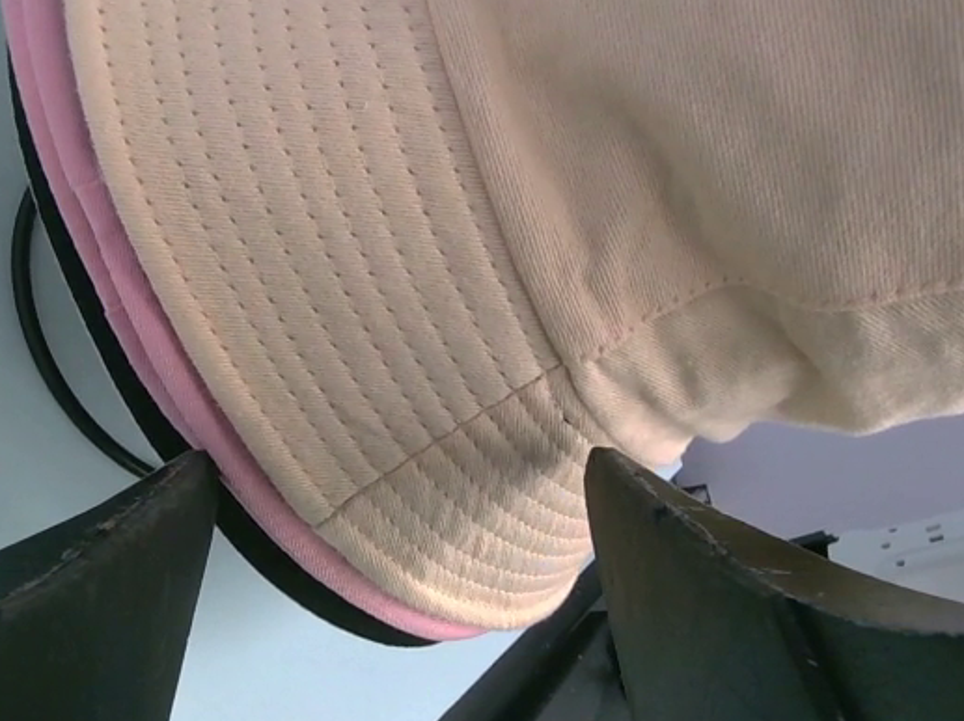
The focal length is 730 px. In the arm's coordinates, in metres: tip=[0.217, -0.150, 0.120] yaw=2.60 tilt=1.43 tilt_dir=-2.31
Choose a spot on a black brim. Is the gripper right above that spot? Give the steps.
Black brim: at (271, 559)
Going straight down, the gripper lands at: (394, 459)
Gap right in the image: about -0.010 m
Gap up in the image: about -0.019 m
Image right, in the arm's axes = (cos(yaw), sin(yaw)) = (cos(2.60), sin(2.60)) = (-0.857, 0.516)
Image up, in the arm's axes = (-sin(yaw), cos(yaw)) = (-0.516, -0.857)
Move = gap right * image right + gap up * image up = -0.010 * (-0.857, 0.516) + (-0.019) * (-0.516, -0.857) = (0.018, 0.011) m
Target = tip + move = (0.217, -0.150) + (0.018, 0.011) = (0.235, -0.139) m
Length of the move = sqrt(0.018^2 + 0.011^2) = 0.021 m
Lined up (within 0.02 m)? 0.021 >= 0.02, so no
